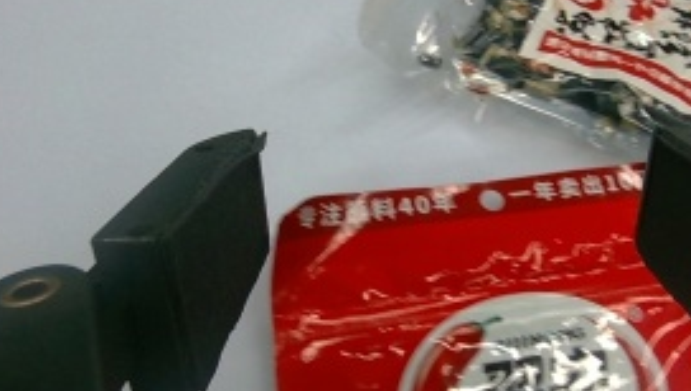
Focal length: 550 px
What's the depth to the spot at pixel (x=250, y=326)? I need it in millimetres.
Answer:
187 millimetres.
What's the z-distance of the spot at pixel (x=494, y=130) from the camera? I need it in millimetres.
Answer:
227 millimetres.
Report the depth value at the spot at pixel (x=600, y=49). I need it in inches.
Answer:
8.9 inches.
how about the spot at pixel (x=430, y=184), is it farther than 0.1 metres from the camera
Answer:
Yes.
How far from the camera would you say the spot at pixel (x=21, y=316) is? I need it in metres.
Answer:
0.070 metres.
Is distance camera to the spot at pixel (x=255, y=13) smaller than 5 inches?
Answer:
No.
